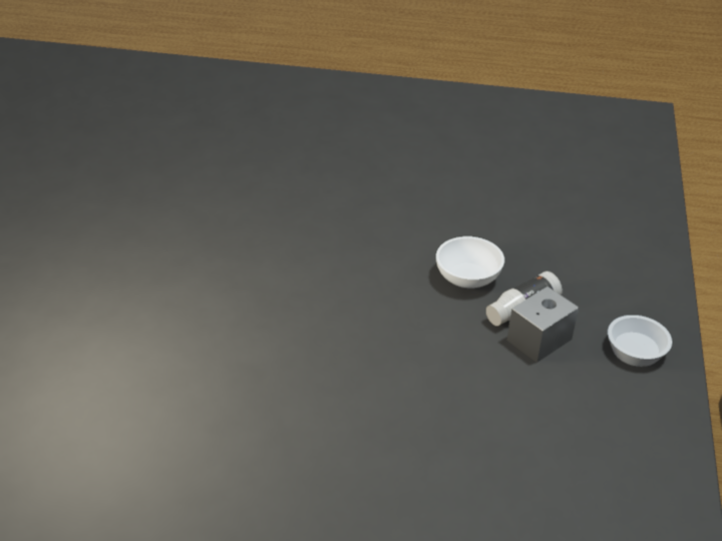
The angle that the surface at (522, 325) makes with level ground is 90°.
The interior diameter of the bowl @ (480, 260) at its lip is 92 mm.
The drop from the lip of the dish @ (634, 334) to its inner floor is 20 mm.
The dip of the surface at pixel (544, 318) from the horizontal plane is 1°.
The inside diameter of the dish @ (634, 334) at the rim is 73 mm.
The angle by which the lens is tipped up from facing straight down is 50°.
